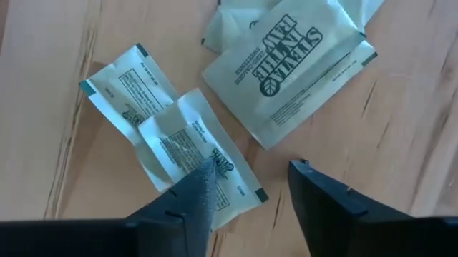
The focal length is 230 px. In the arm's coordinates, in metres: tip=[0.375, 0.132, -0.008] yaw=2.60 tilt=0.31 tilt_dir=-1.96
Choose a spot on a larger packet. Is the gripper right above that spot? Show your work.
Larger packet: at (287, 71)
Where the gripper would land: (253, 168)
Error right in the image: about 0.014 m
Error up in the image: about 0.043 m
Image right, in the arm's axes = (cos(yaw), sin(yaw)) = (cos(2.60), sin(2.60)) = (-0.857, 0.516)
Image up, in the arm's axes = (-sin(yaw), cos(yaw)) = (-0.516, -0.857)
Move = error right * image right + error up * image up = 0.014 * (-0.857, 0.516) + 0.043 * (-0.516, -0.857) = (-0.034, -0.030) m
Target = tip + move = (0.375, 0.132) + (-0.034, -0.030) = (0.341, 0.102) m
Length of the move = sqrt((-0.034)^2 + (-0.030)^2) = 0.045 m
Lined up (within 0.02 m)? 0.045 >= 0.02, so no
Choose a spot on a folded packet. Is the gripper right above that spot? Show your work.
Folded packet: at (179, 143)
Where the gripper would land: (253, 168)
Error right in the image: about -0.033 m
Error up in the image: about 0.013 m
Image right, in the arm's axes = (cos(yaw), sin(yaw)) = (cos(2.60), sin(2.60)) = (-0.857, 0.516)
Image up, in the arm's axes = (-sin(yaw), cos(yaw)) = (-0.516, -0.857)
Move = error right * image right + error up * image up = -0.033 * (-0.857, 0.516) + 0.013 * (-0.516, -0.857) = (0.022, -0.028) m
Target = tip + move = (0.375, 0.132) + (0.022, -0.028) = (0.397, 0.104) m
Length of the move = sqrt(0.022^2 + (-0.028)^2) = 0.036 m
Lined up (within 0.02 m)? 0.036 >= 0.02, so no
